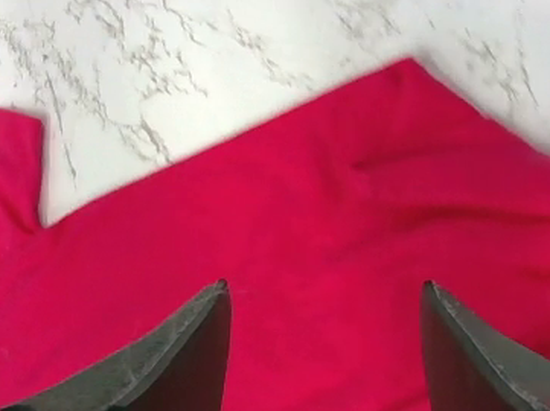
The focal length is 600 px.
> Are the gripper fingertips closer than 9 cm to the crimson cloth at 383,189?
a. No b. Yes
a
